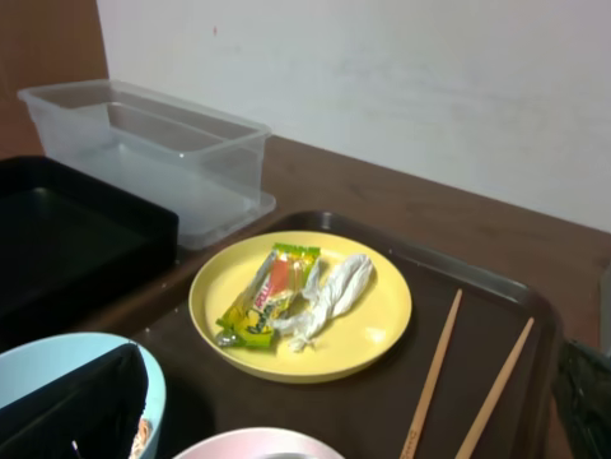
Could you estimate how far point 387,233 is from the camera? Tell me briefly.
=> Approximately 45.6 cm.
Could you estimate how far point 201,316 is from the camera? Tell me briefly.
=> Approximately 33.9 cm.
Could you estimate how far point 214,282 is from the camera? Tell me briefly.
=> Approximately 37.7 cm.
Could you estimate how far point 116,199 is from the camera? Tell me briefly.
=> Approximately 46.1 cm.
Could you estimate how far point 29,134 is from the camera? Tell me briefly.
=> Approximately 70.1 cm.
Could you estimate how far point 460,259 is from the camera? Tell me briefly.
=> Approximately 41.6 cm.
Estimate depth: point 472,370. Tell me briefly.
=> It's 30.8 cm away.
